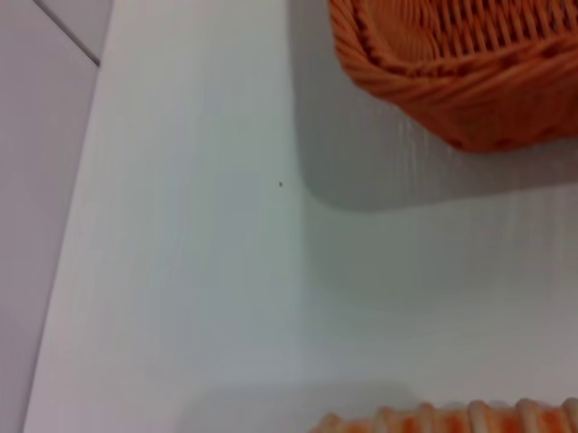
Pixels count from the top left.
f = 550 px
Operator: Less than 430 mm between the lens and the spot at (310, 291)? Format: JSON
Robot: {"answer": true}
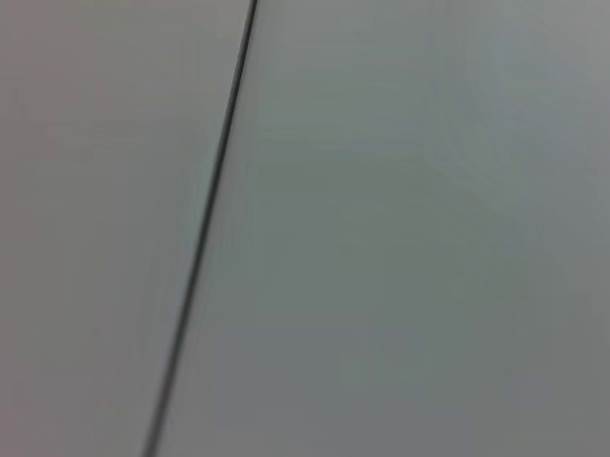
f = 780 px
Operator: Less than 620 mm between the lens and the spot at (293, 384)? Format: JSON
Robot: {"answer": true}
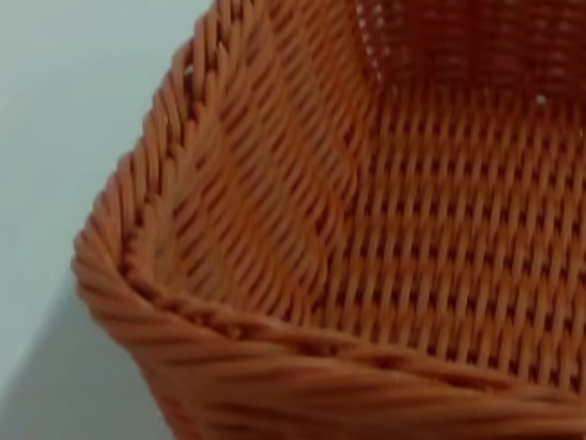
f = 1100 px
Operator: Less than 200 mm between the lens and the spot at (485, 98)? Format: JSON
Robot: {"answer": false}
